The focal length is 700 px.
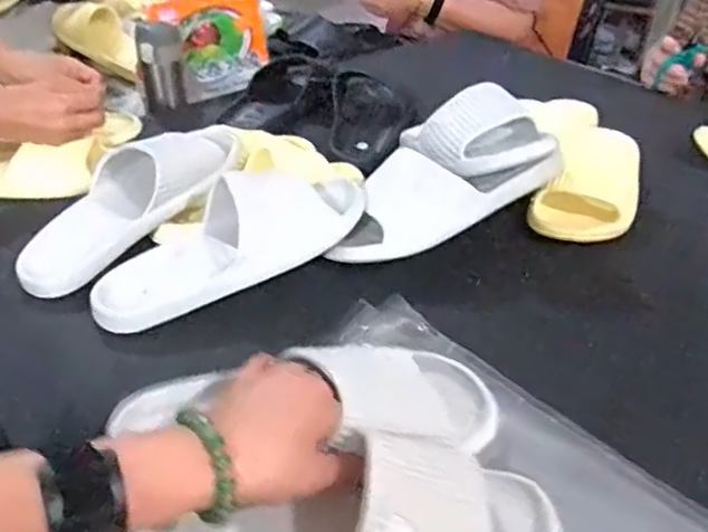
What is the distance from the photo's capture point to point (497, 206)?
0.694 m

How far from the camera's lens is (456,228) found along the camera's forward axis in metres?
0.680

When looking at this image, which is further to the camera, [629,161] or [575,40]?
[575,40]

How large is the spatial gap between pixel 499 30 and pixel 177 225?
927 mm

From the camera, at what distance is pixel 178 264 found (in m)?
0.664

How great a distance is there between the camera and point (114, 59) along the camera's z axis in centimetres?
142.4

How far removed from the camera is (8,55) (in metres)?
0.894

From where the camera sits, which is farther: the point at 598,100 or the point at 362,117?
the point at 598,100

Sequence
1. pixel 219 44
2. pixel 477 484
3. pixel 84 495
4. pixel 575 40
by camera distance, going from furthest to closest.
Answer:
pixel 575 40 > pixel 219 44 > pixel 477 484 > pixel 84 495

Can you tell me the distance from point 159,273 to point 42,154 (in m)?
0.285

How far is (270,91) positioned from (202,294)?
0.465 meters

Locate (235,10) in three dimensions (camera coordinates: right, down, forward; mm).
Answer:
(-184, -394, 1079)

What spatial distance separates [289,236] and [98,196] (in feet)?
0.774

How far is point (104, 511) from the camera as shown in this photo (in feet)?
1.077

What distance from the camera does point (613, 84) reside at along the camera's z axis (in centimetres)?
112.7

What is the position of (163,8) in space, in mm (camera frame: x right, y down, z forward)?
(-292, -394, 1070)

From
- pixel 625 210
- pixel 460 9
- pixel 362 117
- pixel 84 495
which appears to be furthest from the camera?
pixel 460 9

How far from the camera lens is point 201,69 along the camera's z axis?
3.624 ft

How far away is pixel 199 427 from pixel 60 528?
80 mm

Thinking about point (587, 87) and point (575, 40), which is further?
point (575, 40)

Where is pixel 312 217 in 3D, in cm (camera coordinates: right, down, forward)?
(-3.9, -4.6, 65.5)

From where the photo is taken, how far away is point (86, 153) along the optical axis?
85.3cm

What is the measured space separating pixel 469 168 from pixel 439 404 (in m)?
0.281
